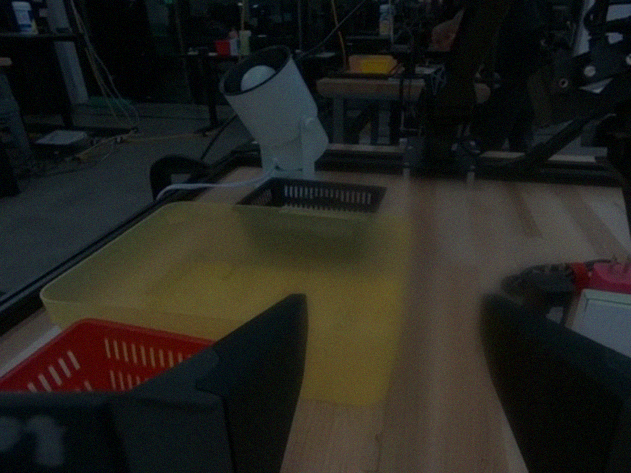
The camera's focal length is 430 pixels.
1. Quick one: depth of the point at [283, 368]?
3.3 inches
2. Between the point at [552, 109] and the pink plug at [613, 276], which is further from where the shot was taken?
the pink plug at [613, 276]
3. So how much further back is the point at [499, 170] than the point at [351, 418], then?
17.3 inches
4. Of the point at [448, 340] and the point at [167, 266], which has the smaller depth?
the point at [448, 340]
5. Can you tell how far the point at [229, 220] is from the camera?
18.1 inches
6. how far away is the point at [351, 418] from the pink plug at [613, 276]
10.4 inches
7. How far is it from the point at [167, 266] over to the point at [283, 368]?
15.5 inches
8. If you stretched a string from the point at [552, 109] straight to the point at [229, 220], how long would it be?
12.9 inches
